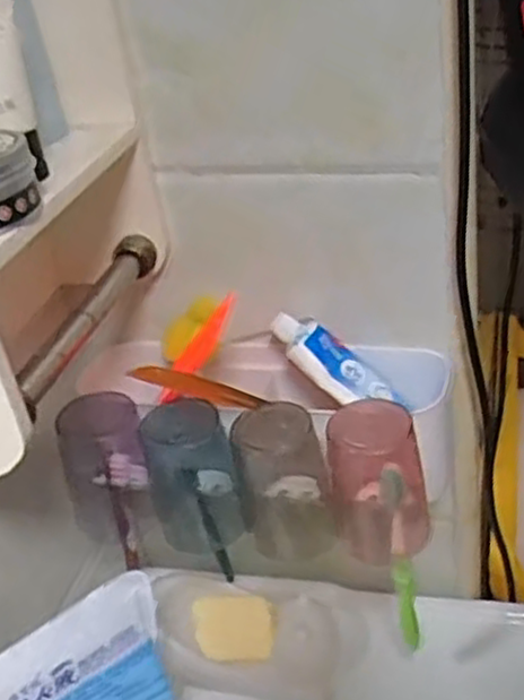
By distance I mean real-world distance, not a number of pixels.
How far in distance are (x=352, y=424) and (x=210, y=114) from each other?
22.1 cm

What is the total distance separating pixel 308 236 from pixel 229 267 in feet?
0.221

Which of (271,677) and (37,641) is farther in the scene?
(271,677)

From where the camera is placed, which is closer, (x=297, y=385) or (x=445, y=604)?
(x=297, y=385)

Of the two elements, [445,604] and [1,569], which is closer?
[1,569]

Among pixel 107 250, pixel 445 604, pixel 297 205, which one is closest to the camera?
pixel 297 205

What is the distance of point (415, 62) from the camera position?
47.7 centimetres

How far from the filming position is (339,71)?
49.6 cm

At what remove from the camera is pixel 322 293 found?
596mm

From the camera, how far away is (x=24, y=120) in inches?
18.00

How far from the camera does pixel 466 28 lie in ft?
1.541

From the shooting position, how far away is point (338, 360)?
0.583 meters

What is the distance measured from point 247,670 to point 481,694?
189 millimetres

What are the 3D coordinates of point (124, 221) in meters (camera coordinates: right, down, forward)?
(-0.098, -0.093, 0.603)

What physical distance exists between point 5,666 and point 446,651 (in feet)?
1.197

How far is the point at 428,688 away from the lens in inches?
26.20

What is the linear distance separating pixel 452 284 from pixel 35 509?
0.344 meters

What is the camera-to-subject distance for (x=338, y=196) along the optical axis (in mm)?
543

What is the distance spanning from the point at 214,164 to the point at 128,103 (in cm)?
6.7

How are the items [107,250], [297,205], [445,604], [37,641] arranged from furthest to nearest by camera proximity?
[445,604] → [107,250] → [297,205] → [37,641]

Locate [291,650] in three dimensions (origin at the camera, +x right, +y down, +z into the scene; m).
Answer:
(0.024, 0.234, 0.648)

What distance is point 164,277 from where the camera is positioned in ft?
2.059

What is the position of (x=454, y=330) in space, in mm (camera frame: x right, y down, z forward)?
(132, -13, 555)
